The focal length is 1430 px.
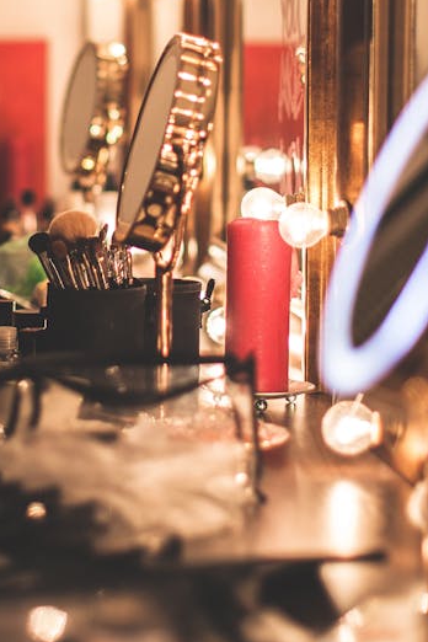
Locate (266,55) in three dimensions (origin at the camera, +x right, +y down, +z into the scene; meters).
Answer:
(0.10, -0.48, 2.58)

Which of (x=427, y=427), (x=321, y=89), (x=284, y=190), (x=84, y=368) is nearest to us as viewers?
(x=427, y=427)

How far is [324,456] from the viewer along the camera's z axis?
5.43ft

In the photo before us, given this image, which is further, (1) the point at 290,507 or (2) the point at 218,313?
(2) the point at 218,313

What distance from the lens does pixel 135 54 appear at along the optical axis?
3.81 metres

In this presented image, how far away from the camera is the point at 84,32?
4222mm

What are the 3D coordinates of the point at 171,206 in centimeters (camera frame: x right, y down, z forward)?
(-5, -14, 176)

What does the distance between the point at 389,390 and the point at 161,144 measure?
41cm

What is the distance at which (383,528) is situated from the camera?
138cm

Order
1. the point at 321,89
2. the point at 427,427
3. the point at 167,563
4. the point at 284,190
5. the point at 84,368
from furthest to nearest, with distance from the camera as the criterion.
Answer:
the point at 284,190 → the point at 321,89 → the point at 84,368 → the point at 427,427 → the point at 167,563

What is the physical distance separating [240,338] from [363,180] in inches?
10.6

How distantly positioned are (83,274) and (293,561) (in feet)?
2.63

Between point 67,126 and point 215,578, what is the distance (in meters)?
2.62

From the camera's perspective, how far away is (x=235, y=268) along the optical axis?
1.93 meters

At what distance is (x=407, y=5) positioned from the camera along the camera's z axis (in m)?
1.85

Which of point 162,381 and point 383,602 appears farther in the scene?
point 162,381

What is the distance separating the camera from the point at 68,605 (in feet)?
3.66

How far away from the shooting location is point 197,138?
1.76 m

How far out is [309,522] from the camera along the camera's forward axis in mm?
1379

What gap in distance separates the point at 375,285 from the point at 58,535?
43 centimetres

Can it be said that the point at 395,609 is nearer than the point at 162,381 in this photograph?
Yes

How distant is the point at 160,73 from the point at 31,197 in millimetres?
1776

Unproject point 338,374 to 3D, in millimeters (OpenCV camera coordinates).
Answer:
(129, 55, 1500)
